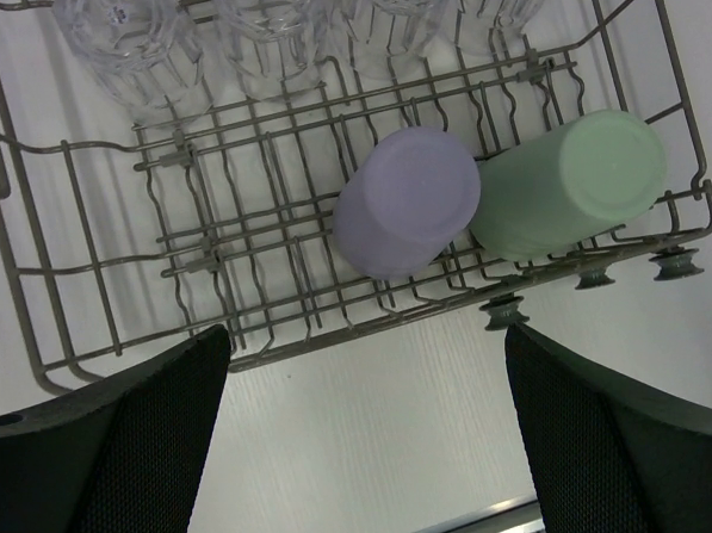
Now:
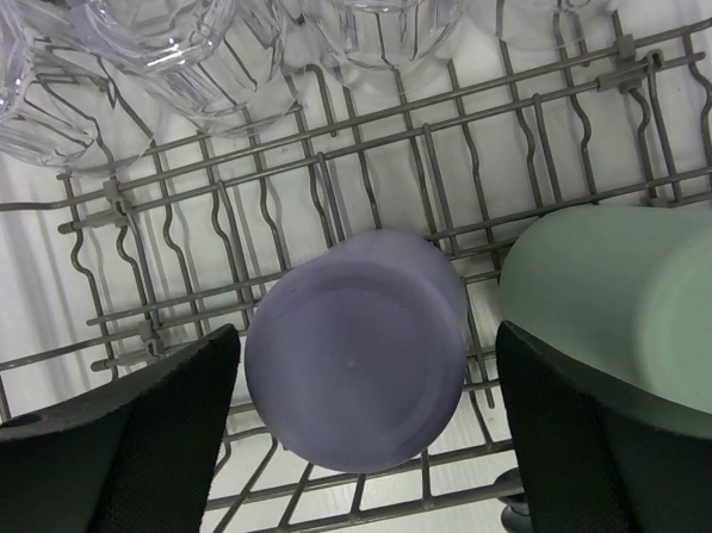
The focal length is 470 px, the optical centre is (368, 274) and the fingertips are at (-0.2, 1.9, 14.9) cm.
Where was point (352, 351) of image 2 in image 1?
[424, 177]
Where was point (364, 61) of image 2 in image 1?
[375, 50]
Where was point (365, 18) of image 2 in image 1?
[386, 17]
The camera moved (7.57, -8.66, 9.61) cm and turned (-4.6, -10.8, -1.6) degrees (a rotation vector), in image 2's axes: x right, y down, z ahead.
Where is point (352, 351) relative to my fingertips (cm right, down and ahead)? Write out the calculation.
Same point in image 1: (424, 177)
Lens distortion: small
Corrected for the turn = (424, 177) rotated by (4.6, 10.8, 1.6) degrees = (523, 135)
Disparity in y = 135 - 351 = -216 px
Pixels from centre = 135 - 274 = -139 px
Depth = (focal length × move down - pixels from centre × move ahead) / disparity = (470 × (-8.66) - (-139) × 9.61) / (-216) = (-4070.2 - (-1335.79)) / (-216) = -2734.41 / (-216) = 12.7 cm
Right of the camera = (x - centre x) × depth / focal length = (352 - 368) × 12.7 / 470 = -0.4 cm
Down from the camera = (y - centre y) × depth / focal length = (351 - 274) × 12.7 / 470 = 2.1 cm
From the fingertips = (right, down, depth) - fingertips = (-0.4, 2.1, 12.7) - (-0.2, 1.9, 14.9) = (-0.2, 0.2, -2.2) cm
Between the fingers? maybe
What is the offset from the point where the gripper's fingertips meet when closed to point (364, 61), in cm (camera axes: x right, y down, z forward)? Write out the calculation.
Same point in image 1: (375, 50)
Lens distortion: small
Corrected for the turn = (375, 50) rotated by (4.6, 10.8, 1.6) degrees = (475, -3)
Disparity in x = 475 - 364 = 111 px
Pixels from centre = 475 - 368 = 107 px
Depth = (focal length × move right - pixels from centre × move ahead) / disparity = (470 × 7.57 - 107 × 9.61) / 111 = (3557.9 - 1028.27) / 111 = 2529.63 / 111 = 22.8 cm
Right of the camera ≈ -0.2 cm
Down from the camera ≈ -10.5 cm
From the fingertips = (right, down, depth) - fingertips = (-0.2, -10.5, 22.8) - (-0.2, 1.9, 14.9) = (0.0, -12.4, 7.9) cm
Between the fingers? no
